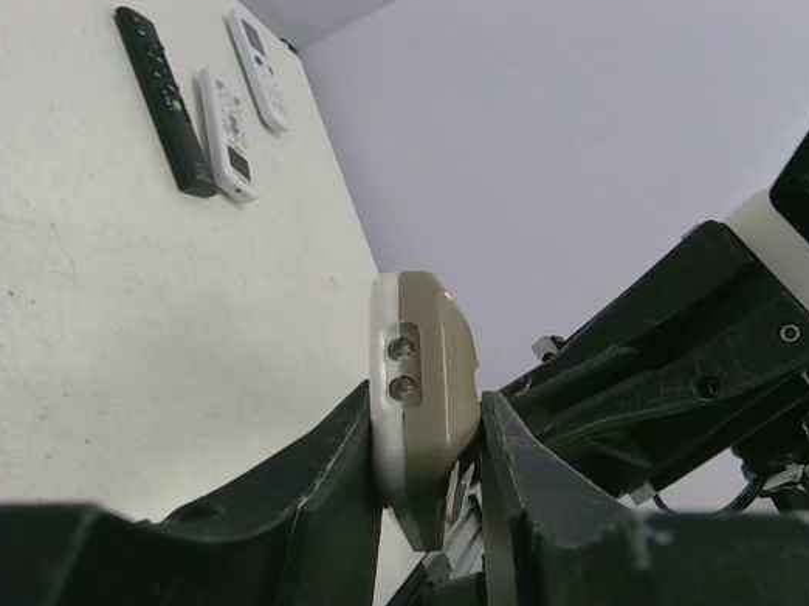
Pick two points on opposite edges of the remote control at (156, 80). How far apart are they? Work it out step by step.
True span ≈ 15.5 cm
Edges: (129, 8), (200, 196)
Span in the image = sqrt((200 - 129)^2 + (196 - 8)^2) = 201 px
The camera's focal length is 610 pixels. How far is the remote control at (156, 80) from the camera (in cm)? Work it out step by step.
Depth = focal length * true span / span in the image = 610 * 15.5 / 201 = 47.0 cm
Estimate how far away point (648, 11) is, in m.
0.838
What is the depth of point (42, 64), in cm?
36.9
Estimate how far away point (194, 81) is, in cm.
55.1
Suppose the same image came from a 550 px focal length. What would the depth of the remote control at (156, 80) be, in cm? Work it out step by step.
Depth = focal length * true span / span in the image = 550 * 15.5 / 201 = 42.4 cm
